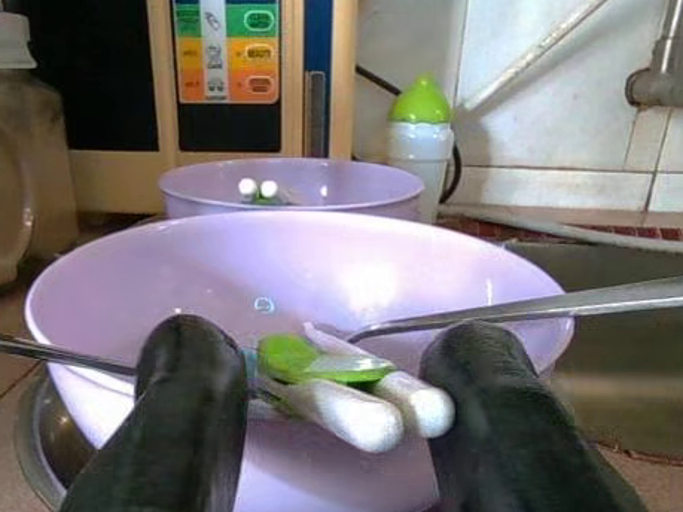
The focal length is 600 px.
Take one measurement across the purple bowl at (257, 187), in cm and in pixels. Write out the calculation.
Real size ≈ 14.3 cm
Edges: (161, 187), (421, 189)
Size in the image = √((421 - 161)² + (189 - 187)²) = 260 px
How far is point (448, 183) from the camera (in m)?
0.552
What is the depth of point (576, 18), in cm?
49.0
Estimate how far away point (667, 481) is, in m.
0.199
